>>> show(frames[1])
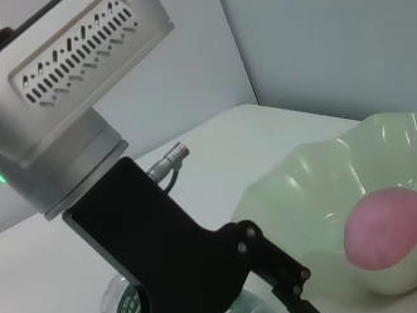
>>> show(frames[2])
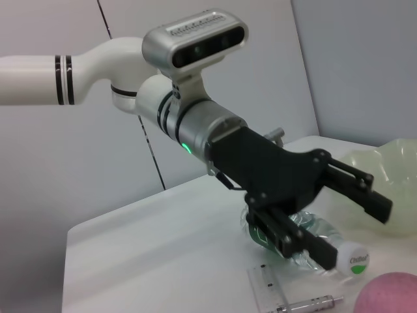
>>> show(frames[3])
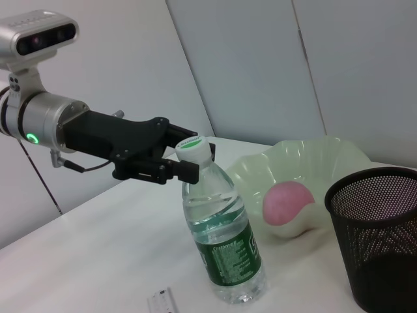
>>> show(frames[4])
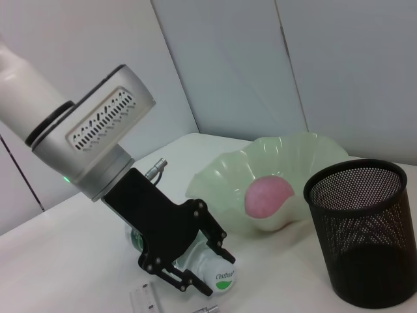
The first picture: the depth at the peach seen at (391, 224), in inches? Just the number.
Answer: 18.3
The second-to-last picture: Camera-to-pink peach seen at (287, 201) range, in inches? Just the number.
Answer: 18.3
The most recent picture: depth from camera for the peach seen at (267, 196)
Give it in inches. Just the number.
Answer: 18.6
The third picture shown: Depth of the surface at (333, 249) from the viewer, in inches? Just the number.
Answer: 17.4
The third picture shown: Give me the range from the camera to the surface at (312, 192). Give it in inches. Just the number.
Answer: 21.9
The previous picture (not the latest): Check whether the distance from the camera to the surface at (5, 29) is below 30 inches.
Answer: yes
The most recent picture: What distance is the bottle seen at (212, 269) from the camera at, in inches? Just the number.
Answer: 15.8
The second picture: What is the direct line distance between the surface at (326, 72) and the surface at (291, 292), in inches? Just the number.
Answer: 22.6
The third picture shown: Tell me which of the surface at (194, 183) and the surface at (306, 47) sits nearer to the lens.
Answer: surface at (194, 183)
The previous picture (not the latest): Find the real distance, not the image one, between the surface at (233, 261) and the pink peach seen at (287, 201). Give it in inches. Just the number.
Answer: 4.5
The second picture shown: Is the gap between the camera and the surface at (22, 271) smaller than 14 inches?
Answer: no
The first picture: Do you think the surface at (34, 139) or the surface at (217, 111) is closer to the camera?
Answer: surface at (34, 139)
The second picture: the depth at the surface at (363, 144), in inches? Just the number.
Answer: 31.3
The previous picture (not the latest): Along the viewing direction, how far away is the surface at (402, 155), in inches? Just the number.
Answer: 21.7
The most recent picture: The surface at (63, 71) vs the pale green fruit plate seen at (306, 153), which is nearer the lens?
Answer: pale green fruit plate seen at (306, 153)
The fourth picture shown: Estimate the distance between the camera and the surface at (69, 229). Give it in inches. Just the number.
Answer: 27.6
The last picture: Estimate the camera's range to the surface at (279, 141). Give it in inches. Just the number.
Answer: 24.2
